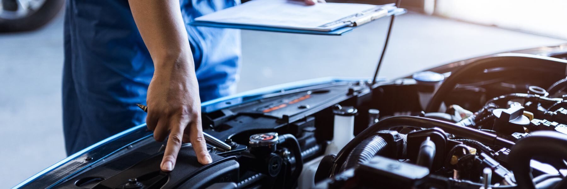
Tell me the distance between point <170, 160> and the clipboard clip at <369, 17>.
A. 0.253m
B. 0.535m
B
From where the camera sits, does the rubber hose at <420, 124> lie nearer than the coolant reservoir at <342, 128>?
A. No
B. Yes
B
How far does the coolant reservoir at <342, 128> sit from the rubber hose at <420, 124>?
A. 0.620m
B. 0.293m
B
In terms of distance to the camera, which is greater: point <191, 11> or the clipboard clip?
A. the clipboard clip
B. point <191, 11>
B
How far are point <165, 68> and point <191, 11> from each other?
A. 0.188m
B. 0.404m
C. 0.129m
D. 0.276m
B
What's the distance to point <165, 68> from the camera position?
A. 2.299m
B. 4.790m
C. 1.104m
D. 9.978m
C
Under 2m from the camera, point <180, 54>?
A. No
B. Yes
B
